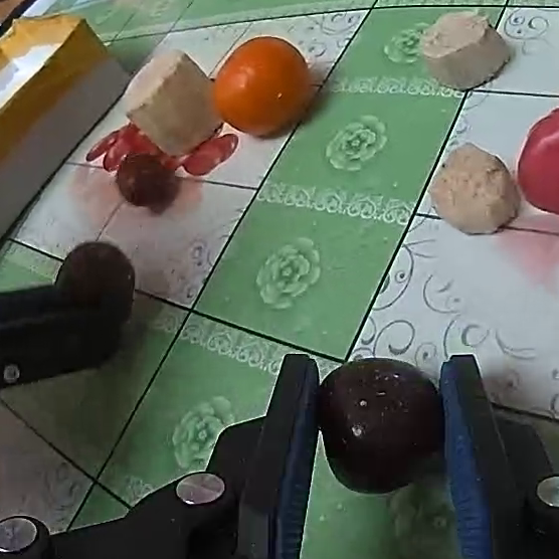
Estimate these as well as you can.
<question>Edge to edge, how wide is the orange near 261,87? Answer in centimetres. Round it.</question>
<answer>About 3 centimetres.</answer>
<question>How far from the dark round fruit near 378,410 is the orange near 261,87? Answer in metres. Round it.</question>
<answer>About 0.12 metres.</answer>
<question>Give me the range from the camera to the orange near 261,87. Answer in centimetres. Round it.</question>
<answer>About 20 centimetres.</answer>
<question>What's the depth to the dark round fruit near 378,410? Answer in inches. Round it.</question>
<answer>About 4 inches.</answer>
